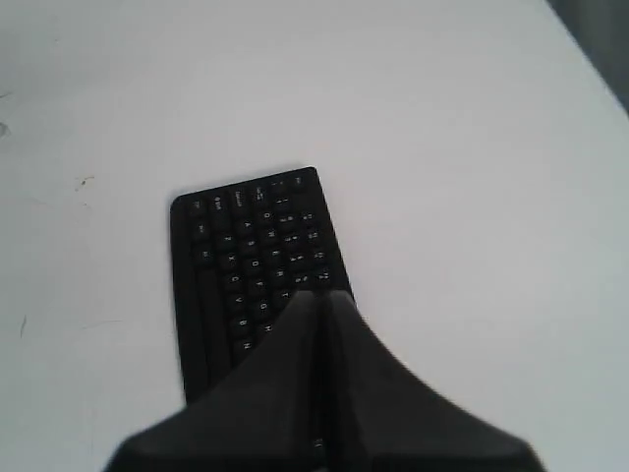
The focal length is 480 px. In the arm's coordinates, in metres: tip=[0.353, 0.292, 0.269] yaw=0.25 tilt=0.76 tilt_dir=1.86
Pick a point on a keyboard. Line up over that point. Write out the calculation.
Keyboard: at (254, 241)
Spot straight below the gripper: (318, 400)
Error right in the picture ~ -0.057 m
Error up in the picture ~ 0.127 m
Picture right, in the arm's axes = (cos(yaw), sin(yaw)) = (cos(0.25), sin(0.25)) = (0.969, 0.247)
Picture up, in the arm's axes = (-sin(yaw), cos(yaw)) = (-0.247, 0.969)
Move = error right * picture right + error up * picture up = -0.057 * (0.969, 0.247) + 0.127 * (-0.247, 0.969) = (-0.087, 0.109) m
Target = tip + move = (0.353, 0.292) + (-0.087, 0.109) = (0.266, 0.401) m
Distance to move = sqrt((-0.087)**2 + 0.109**2) = 0.139 m
Lined up to begin with (within 0.02 m)? 0.139 >= 0.02, so no
